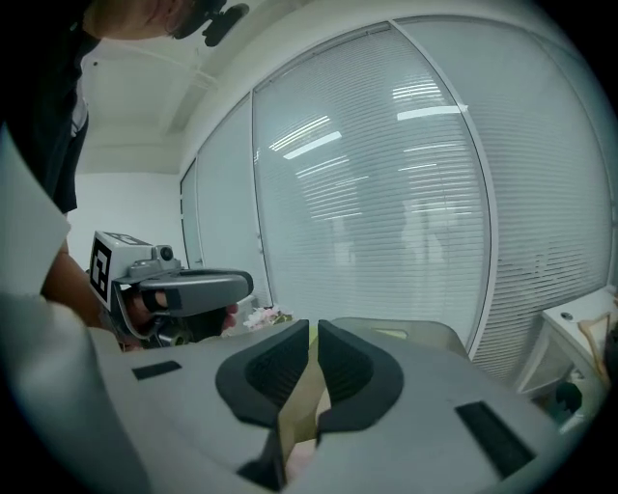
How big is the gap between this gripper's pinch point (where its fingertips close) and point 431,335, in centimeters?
32.2

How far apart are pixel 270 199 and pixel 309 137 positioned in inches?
15.66

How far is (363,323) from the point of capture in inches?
12.02

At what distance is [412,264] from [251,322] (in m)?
0.62

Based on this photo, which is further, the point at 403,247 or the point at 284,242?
the point at 284,242

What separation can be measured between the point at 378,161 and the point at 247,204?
801 millimetres

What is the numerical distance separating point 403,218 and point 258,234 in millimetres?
769

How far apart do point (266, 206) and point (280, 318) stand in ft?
2.06

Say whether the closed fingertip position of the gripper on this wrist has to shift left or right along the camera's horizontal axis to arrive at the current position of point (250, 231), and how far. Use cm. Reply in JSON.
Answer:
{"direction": "left", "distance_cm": 38.2}

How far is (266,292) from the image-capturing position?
90.9 centimetres

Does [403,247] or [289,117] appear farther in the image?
[289,117]

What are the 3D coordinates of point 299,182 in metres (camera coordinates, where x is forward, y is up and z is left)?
(0.703, 0.321, 0.046)

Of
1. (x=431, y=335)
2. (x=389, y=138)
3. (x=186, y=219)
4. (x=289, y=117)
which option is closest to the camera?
(x=431, y=335)

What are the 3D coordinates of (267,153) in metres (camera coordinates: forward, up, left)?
(0.783, 0.562, 0.249)

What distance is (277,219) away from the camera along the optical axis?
807mm

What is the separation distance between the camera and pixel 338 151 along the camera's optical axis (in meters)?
0.58

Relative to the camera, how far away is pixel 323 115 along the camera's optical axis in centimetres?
57.9

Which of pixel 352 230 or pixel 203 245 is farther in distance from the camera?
pixel 203 245

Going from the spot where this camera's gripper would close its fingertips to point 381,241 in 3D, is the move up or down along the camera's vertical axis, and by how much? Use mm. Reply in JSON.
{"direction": "up", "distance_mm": 71}

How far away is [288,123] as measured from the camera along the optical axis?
684 millimetres

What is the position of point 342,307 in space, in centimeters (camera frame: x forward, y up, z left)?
(67.5, -30.1, -16.3)

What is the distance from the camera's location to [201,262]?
157.4 cm

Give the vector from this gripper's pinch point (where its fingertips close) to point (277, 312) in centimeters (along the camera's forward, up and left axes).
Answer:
(38.5, -18.4, 10.6)

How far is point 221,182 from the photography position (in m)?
1.08

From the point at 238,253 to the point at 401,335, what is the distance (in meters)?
1.10

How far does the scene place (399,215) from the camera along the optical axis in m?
0.50

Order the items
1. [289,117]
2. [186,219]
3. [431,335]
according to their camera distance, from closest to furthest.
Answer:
[431,335]
[289,117]
[186,219]
